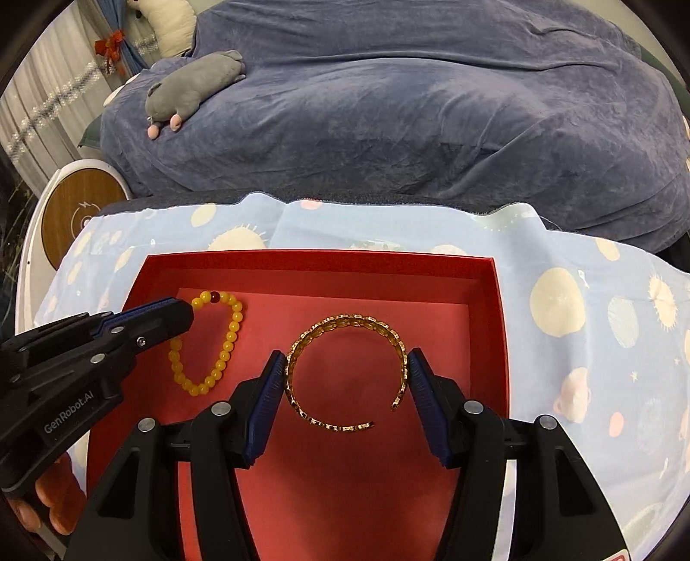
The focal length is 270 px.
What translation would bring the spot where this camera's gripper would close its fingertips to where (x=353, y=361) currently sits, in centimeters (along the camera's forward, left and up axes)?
(2.5, -0.3, -0.6)

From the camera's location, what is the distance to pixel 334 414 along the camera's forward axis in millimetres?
140

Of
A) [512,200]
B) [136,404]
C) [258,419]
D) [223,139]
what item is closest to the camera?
[258,419]

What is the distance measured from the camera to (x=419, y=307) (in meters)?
0.16

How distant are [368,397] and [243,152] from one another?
71.6 cm

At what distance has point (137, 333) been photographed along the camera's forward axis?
0.09m

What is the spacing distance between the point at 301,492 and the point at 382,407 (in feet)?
0.23

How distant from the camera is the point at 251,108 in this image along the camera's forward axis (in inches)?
22.27

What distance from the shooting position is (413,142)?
0.52 meters

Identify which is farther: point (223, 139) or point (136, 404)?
point (223, 139)

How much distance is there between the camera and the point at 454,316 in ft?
0.51

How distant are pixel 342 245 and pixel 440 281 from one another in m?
0.09

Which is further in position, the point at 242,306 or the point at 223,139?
the point at 223,139

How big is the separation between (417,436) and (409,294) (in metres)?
0.08

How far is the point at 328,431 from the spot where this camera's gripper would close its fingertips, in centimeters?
4.4

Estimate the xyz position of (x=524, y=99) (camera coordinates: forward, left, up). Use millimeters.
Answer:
(412, -430, 461)

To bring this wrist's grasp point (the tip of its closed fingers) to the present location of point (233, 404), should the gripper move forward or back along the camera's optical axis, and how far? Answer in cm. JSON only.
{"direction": "back", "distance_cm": 5.0}

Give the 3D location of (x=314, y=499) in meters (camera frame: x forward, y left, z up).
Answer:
(0.116, 0.018, -0.117)

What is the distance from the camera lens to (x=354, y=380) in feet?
0.49

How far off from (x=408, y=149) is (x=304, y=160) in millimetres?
260

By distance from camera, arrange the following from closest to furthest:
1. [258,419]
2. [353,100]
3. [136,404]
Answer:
[258,419] → [136,404] → [353,100]

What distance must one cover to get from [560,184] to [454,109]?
1.039ft

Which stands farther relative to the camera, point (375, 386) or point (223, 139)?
point (223, 139)

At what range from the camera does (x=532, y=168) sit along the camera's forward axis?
463mm

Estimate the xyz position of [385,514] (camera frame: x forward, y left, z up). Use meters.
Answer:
(0.106, -0.021, -0.121)

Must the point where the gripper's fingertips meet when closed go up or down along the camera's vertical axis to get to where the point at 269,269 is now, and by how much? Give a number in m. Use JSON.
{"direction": "up", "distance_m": 0.050}

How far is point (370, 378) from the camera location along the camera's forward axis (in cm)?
14.7
